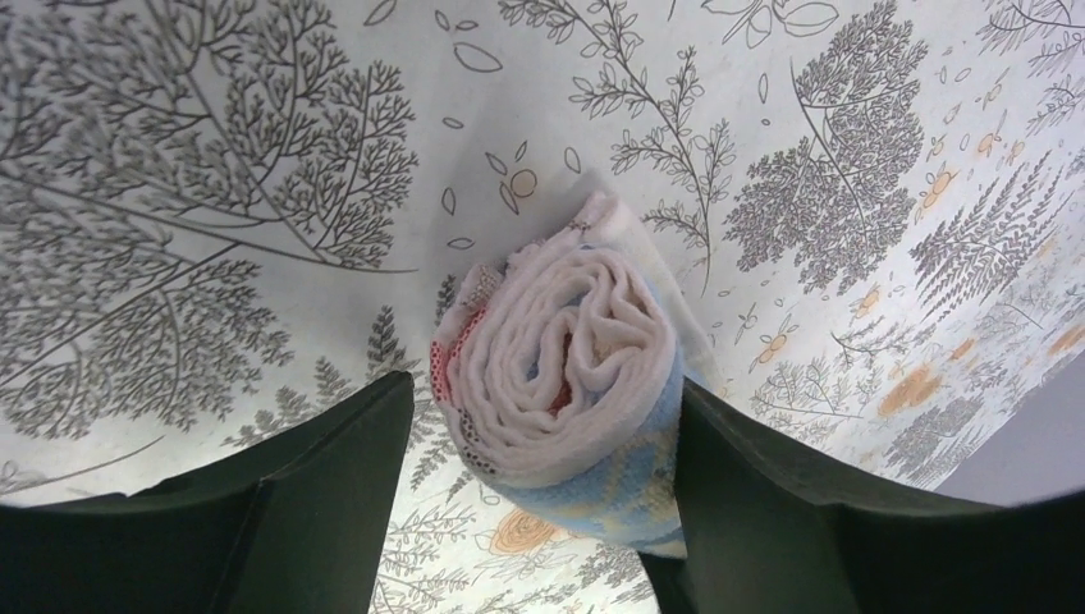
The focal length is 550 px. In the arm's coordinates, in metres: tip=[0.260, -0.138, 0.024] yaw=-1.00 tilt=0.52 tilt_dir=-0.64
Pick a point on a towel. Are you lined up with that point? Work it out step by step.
Towel: at (571, 342)
Where the gripper would land: (502, 338)
Offset right in the picture ≈ 0.001 m
Offset up in the picture ≈ 0.028 m
Picture right, in the arm's axes = (cos(yaw), sin(yaw)) = (cos(-1.00), sin(-1.00)) = (0.540, -0.841)
Picture up, in the arm's axes = (-sin(yaw), cos(yaw)) = (0.841, 0.540)
Move = offset right × picture right + offset up × picture up = 0.001 × (0.540, -0.841) + 0.028 × (0.841, 0.540) = (0.024, 0.014) m
Goal = tip + move = (0.260, -0.138) + (0.024, 0.014) = (0.284, -0.124) m
Length of the move = √(0.024² + 0.014²) = 0.028 m
Lined up (within 0.02 m)? 0.028 ≥ 0.02, so no
